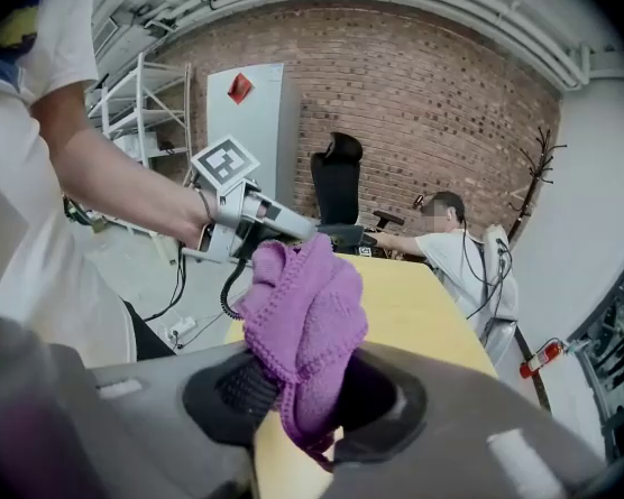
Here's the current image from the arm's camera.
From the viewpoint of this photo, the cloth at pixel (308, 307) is 9cm away.
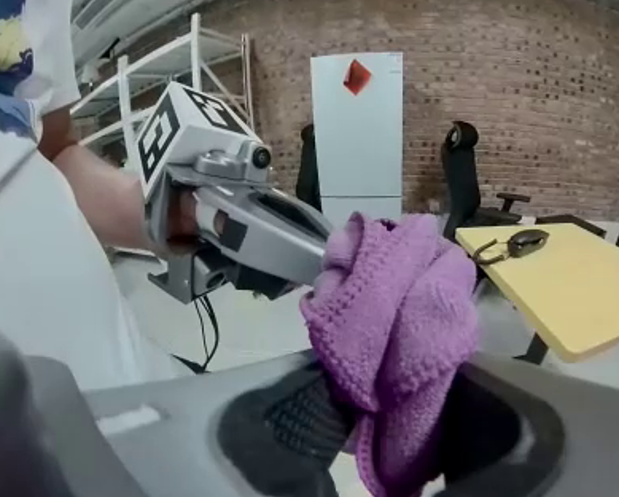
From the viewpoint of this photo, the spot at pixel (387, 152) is 122cm away.
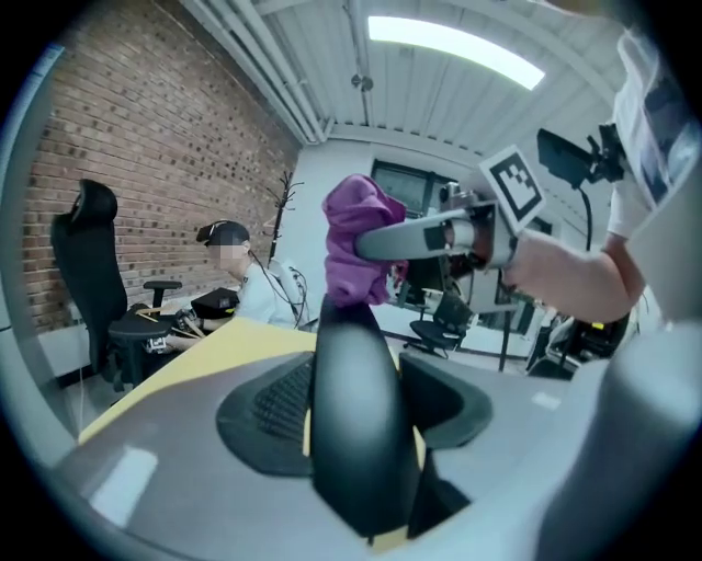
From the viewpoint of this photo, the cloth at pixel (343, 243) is 15cm away.
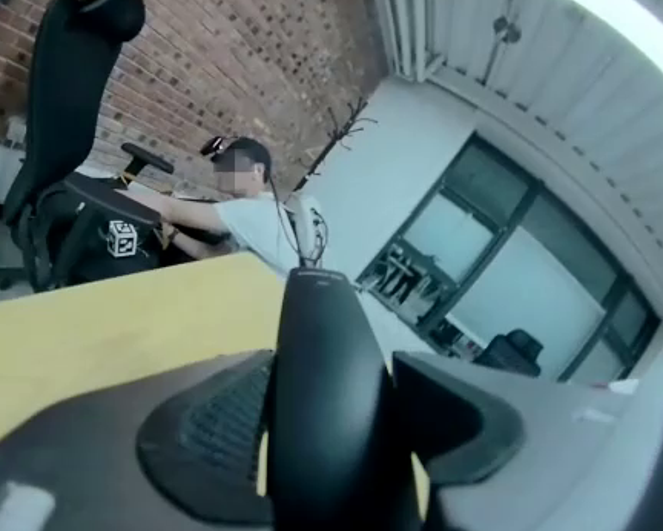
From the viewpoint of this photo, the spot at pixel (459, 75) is 171cm away.
